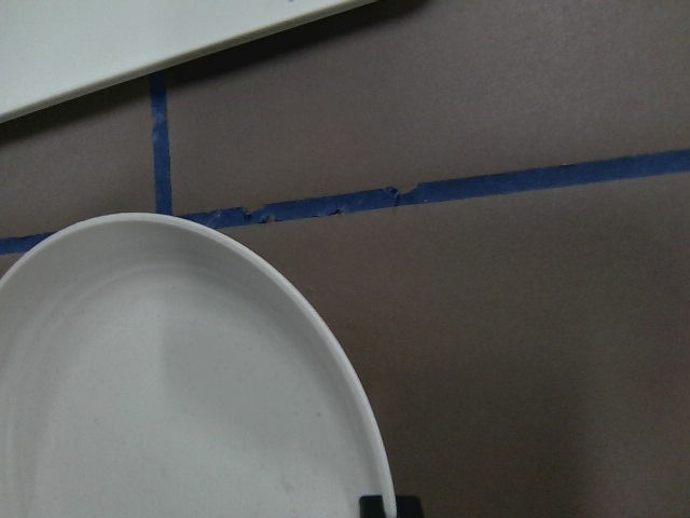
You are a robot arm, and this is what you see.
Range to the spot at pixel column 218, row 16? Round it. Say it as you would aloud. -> twenty-six centimetres
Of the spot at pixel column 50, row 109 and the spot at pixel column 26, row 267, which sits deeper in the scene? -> the spot at pixel column 50, row 109
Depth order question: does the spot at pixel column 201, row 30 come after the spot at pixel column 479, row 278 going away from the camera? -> yes
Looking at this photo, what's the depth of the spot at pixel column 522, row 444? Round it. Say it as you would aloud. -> twenty-two centimetres
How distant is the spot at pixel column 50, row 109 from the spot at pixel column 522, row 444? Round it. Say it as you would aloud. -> thirty-one centimetres
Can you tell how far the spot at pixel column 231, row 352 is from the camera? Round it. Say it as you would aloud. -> twenty-one centimetres
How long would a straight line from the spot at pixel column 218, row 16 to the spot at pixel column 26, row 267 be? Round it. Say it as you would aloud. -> sixteen centimetres
